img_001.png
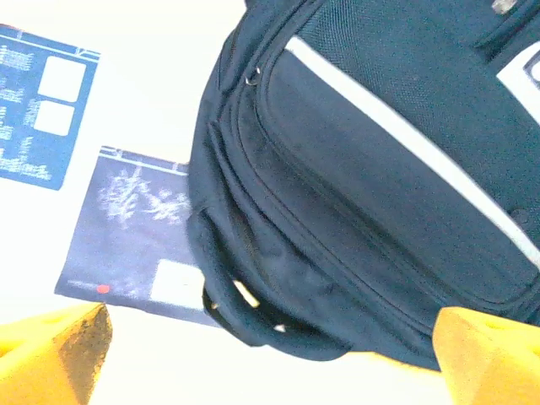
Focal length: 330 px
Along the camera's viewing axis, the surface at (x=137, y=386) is 285 mm out.
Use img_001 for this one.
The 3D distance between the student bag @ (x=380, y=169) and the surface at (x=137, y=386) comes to 269 mm.
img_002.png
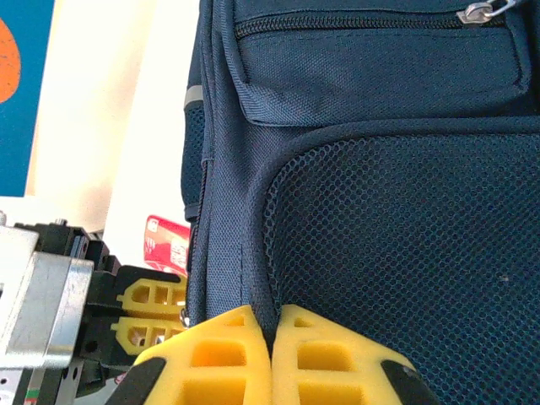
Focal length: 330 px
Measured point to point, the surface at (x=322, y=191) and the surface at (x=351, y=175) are 11 mm apart.
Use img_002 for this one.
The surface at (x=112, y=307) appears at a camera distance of 185 mm.
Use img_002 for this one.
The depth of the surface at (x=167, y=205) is 508 mm.
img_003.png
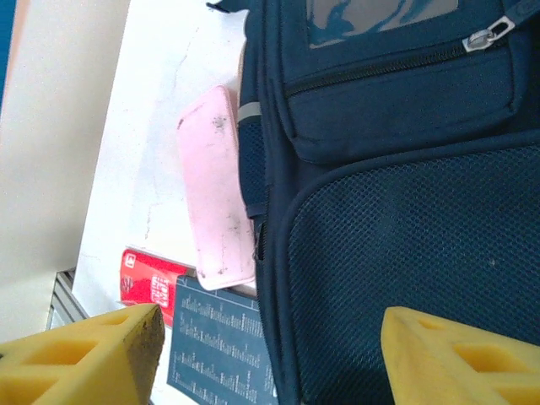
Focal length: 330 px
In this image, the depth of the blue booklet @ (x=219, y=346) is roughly 338 mm.
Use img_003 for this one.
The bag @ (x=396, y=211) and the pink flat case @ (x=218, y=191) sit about 208 mm from each other.
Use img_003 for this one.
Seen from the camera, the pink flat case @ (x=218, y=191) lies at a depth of 333 mm.
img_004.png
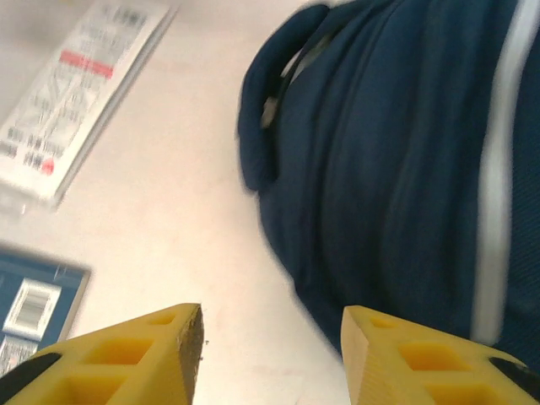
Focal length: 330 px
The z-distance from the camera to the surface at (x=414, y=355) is 71 mm.
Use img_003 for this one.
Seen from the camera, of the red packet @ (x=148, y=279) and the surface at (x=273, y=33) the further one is the red packet @ (x=148, y=279).
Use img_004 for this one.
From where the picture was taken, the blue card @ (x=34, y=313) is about 233 mm away.
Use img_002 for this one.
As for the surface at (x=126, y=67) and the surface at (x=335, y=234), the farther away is the surface at (x=126, y=67).
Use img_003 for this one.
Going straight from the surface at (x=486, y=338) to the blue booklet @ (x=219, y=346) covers 307 mm.
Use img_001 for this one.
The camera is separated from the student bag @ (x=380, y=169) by 220 mm.
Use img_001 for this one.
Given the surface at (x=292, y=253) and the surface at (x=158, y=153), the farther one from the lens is the surface at (x=158, y=153).
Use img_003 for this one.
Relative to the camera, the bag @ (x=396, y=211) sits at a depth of 157 mm.
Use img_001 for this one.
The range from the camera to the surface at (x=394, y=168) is 220 mm.
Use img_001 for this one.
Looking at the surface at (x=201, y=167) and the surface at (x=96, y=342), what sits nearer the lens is the surface at (x=96, y=342).
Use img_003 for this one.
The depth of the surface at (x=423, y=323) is 80 mm.
